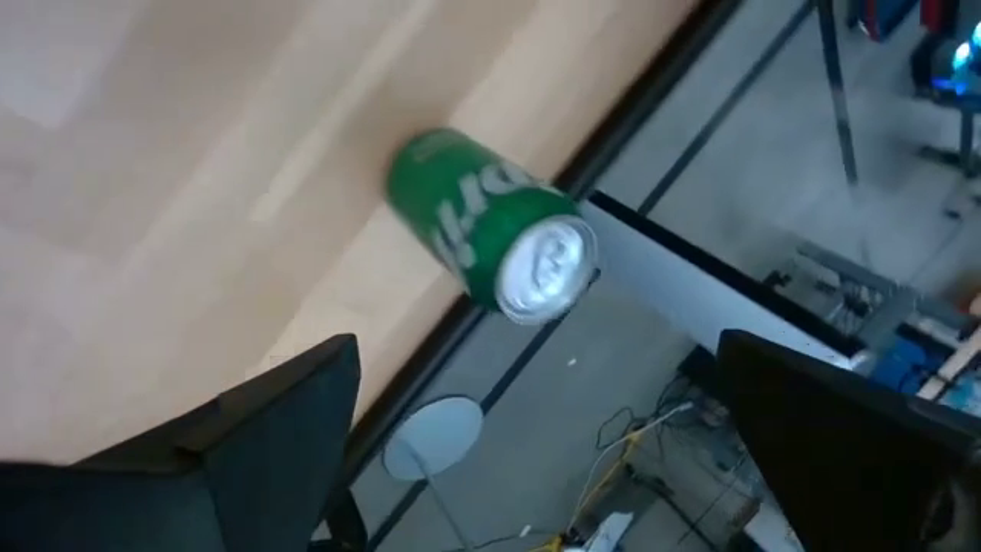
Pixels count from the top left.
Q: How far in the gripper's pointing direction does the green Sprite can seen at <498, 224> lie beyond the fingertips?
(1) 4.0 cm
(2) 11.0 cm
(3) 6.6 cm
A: 2
